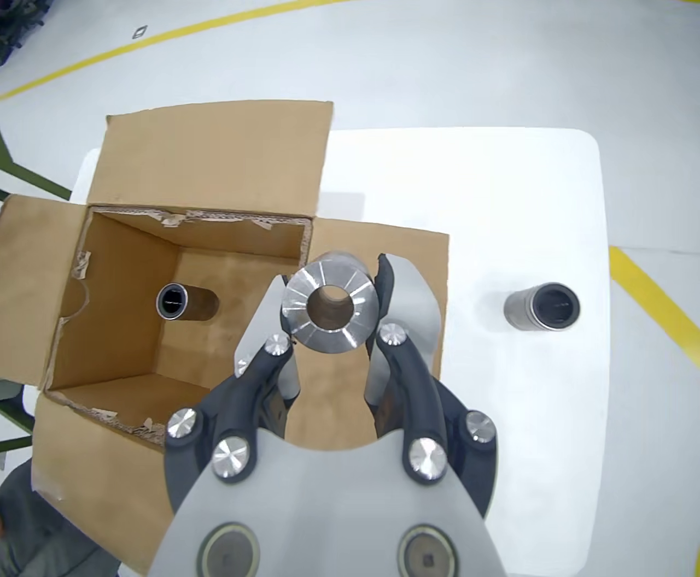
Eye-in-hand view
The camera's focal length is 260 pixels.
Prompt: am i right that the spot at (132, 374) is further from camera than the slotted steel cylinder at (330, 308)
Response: Yes

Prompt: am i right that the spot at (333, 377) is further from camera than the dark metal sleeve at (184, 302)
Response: No

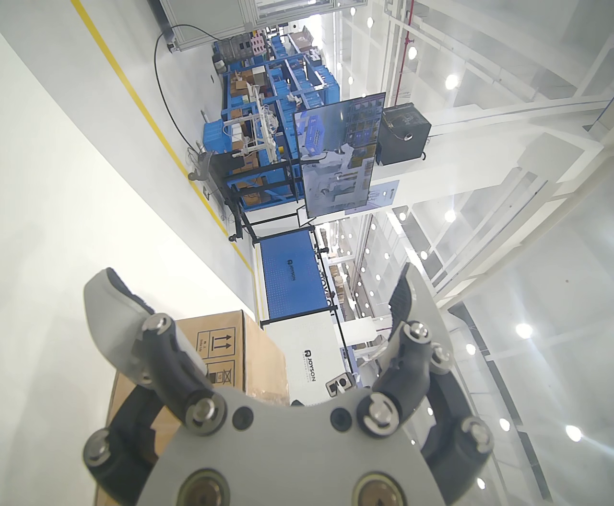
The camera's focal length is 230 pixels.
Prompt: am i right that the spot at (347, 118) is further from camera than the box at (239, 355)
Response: Yes

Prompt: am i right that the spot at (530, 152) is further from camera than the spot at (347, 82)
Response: No

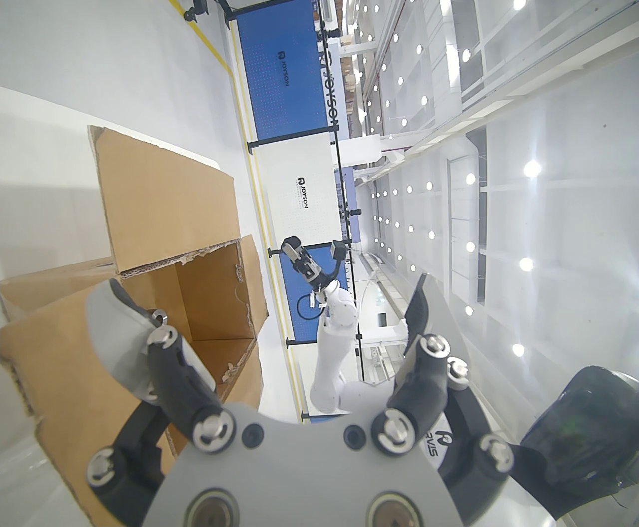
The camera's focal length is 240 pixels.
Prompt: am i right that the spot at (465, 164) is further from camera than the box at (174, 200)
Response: Yes

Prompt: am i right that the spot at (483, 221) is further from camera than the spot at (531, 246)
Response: Yes

